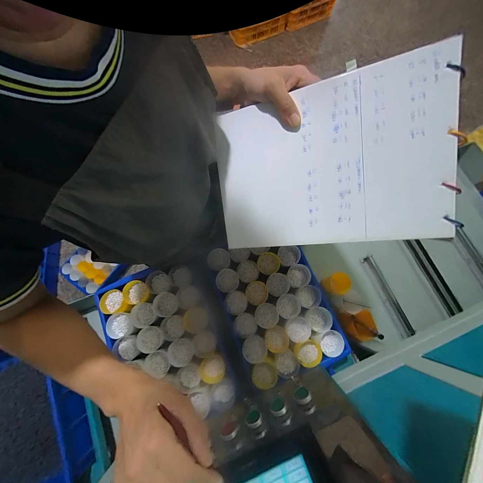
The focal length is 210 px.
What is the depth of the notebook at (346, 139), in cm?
28.2
